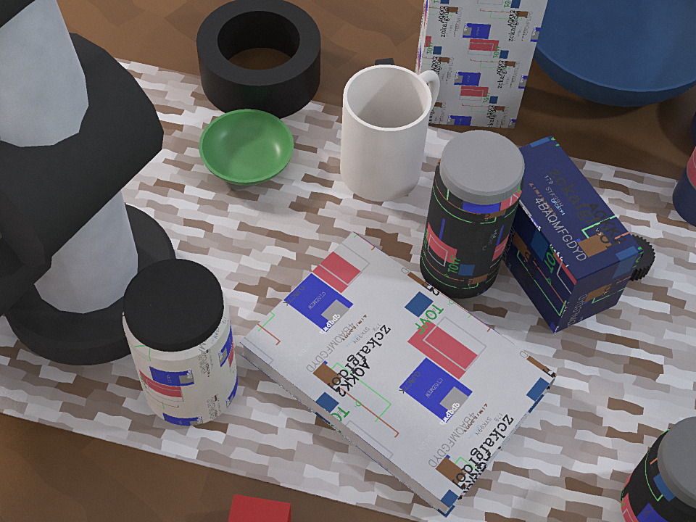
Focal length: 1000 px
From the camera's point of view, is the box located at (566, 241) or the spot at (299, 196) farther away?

the spot at (299, 196)

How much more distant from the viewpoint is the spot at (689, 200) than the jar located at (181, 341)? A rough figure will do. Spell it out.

two hundred thirteen millimetres

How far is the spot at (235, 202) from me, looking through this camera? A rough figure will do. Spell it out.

eight hundred seventy-five millimetres

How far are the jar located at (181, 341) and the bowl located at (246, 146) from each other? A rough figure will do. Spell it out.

two hundred ninety-nine millimetres

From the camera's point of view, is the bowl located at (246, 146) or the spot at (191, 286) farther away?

the bowl located at (246, 146)

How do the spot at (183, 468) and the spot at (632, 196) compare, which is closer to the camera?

the spot at (183, 468)

